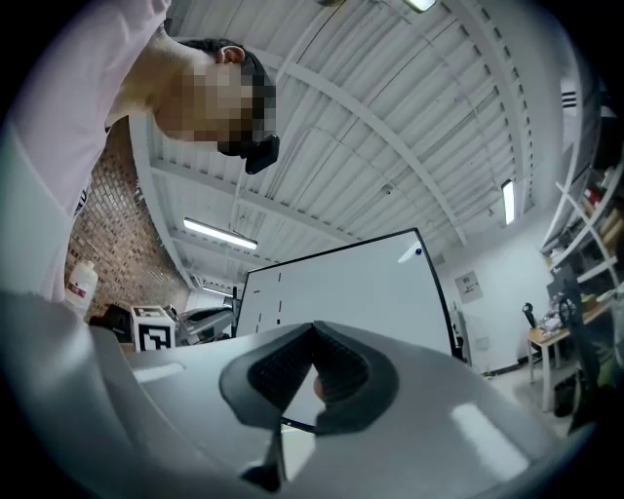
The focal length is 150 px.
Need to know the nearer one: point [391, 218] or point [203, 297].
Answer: Point [391, 218]
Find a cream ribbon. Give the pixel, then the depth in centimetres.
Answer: No cream ribbon in view
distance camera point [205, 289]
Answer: Approx. 440 cm
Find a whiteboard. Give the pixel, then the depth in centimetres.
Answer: [341, 284], 72 cm
